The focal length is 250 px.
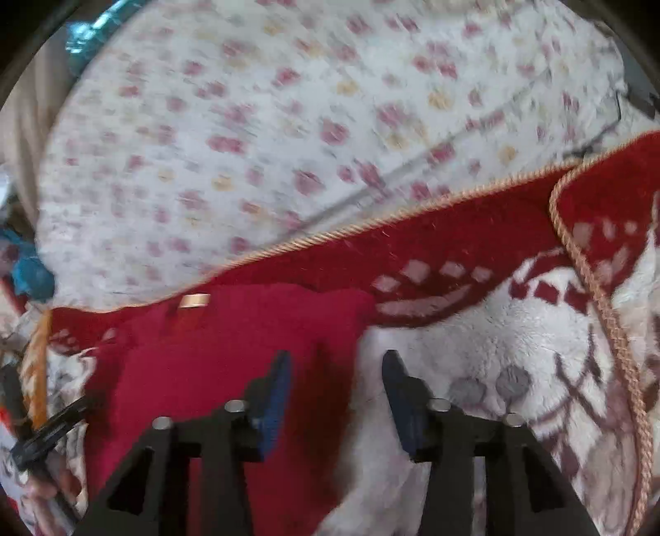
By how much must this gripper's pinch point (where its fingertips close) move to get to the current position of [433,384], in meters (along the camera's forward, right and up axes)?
(0.014, 0.063, -0.021)

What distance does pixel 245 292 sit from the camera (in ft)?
0.83

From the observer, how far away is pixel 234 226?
0.29m

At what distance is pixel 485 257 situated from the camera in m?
0.19

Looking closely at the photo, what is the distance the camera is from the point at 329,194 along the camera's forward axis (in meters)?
0.25

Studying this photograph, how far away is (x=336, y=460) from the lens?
132mm

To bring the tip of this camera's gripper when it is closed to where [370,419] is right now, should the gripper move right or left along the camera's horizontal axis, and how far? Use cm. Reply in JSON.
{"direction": "right", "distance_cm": 2.3}

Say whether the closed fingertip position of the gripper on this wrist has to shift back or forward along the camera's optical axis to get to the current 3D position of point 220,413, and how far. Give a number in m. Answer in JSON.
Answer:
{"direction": "back", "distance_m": 0.055}

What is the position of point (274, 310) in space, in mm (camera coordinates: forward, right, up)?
(214, -49, -15)

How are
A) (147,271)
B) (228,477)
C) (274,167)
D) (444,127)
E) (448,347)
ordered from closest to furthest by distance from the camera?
(228,477) < (448,347) < (444,127) < (274,167) < (147,271)

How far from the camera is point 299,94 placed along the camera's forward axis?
8.61 inches

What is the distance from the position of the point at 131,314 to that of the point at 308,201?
0.40m

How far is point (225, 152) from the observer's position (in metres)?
0.25

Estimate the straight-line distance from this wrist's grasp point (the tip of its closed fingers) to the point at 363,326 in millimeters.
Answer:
63

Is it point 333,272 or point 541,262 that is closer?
point 541,262

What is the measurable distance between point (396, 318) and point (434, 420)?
11.8 centimetres

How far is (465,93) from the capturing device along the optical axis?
180 millimetres

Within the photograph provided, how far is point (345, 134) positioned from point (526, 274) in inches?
8.51

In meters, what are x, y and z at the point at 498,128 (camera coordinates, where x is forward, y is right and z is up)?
(0.187, 0.178, 0.176)

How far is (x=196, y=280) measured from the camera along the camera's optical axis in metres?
0.34

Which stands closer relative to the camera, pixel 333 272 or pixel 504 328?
pixel 504 328

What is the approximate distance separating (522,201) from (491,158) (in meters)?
0.06

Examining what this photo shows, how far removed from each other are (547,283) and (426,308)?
0.11m

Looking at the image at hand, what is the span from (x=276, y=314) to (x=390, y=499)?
164 millimetres

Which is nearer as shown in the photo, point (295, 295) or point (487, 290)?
point (487, 290)

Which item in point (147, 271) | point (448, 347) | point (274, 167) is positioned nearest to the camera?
point (448, 347)

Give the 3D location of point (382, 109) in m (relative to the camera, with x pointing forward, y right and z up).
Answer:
(0.208, 0.052, 0.188)
